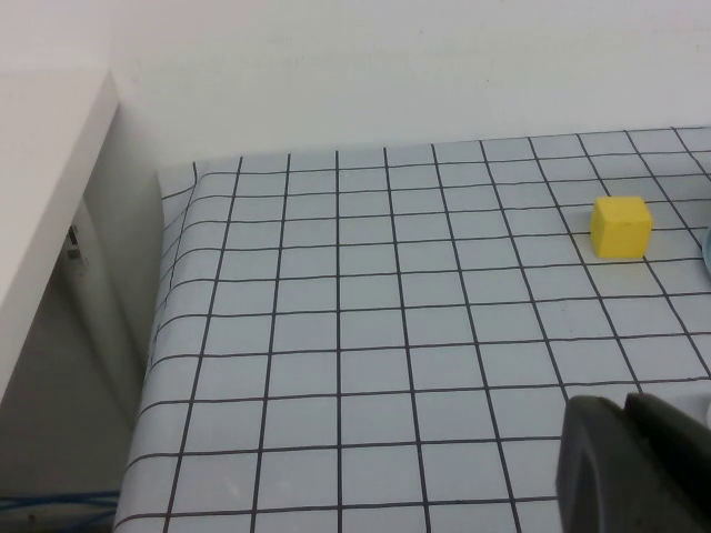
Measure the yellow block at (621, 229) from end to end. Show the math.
Actual size ≈ 5.0 cm
Opposite edges: (621, 197), (621, 258)
Size in the image = 258 - 197 = 61 px
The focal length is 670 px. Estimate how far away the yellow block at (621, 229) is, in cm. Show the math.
Distance from the camera = focal length × actual size / size in the image = 670 × 5.0 / 61 = 54.9 cm
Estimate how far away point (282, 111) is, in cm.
69.3
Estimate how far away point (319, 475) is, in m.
0.416
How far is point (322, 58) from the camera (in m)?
0.660
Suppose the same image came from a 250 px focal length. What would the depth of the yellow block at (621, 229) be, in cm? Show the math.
Distance from the camera = focal length × actual size / size in the image = 250 × 5.0 / 61 = 20.5 cm
